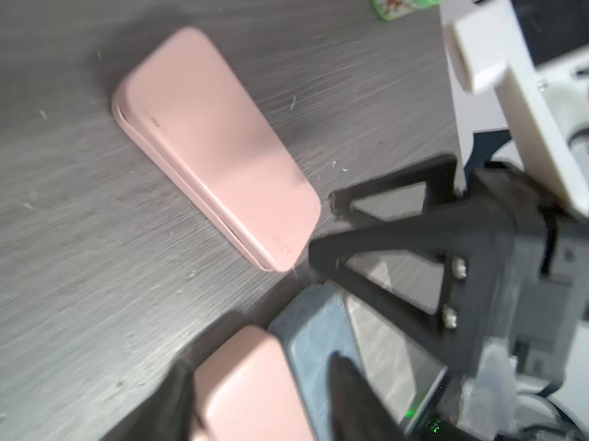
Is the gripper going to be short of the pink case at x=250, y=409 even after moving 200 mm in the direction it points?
no
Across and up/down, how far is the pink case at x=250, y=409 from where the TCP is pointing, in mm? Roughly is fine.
left by 4 mm, down by 128 mm
